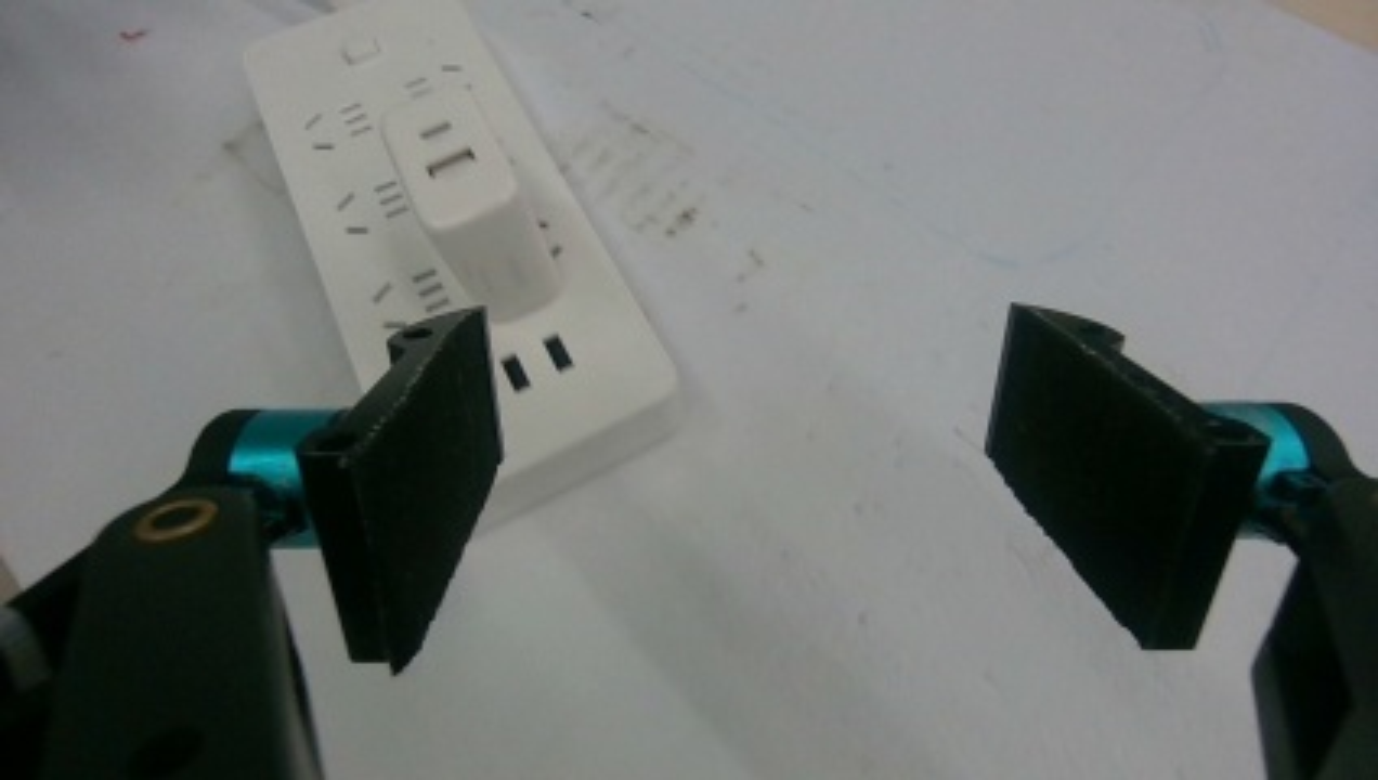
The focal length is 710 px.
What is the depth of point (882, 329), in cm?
24.8
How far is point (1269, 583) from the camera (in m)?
0.209
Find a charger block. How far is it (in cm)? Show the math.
Location: (472, 203)
Edge pixels: (419, 100), (525, 312)
Size in pixels = √((525 - 419)² + (312 - 100)²) = 237 px
Actual size ≈ 6.5 cm
Distance from the camera = focal length × actual size / size in pixels = 710 × 6.5 / 237 = 19.5 cm
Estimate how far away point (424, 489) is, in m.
0.086
